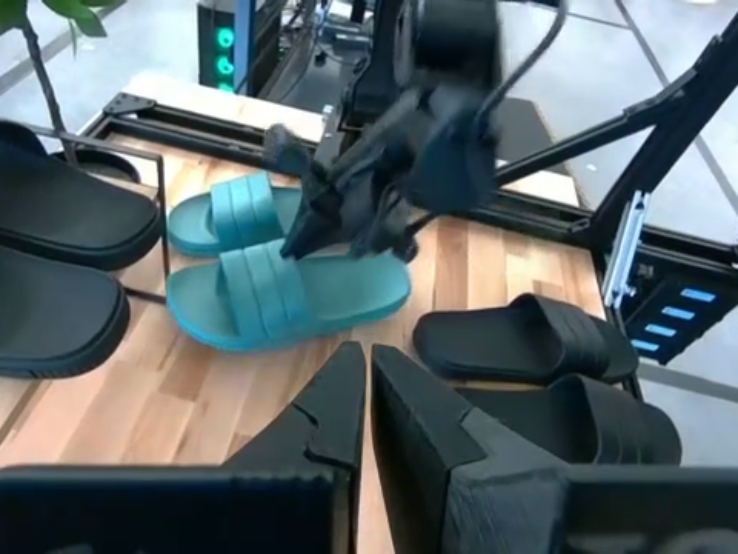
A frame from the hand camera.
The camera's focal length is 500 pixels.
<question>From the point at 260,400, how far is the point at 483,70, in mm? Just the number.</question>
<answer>358</answer>
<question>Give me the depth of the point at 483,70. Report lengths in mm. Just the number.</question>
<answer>397</answer>
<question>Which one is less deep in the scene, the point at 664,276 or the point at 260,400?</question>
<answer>point at 260,400</answer>
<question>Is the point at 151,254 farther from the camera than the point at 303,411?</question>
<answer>Yes</answer>
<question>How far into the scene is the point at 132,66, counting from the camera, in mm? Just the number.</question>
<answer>2450</answer>
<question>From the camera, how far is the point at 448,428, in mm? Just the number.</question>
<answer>69</answer>
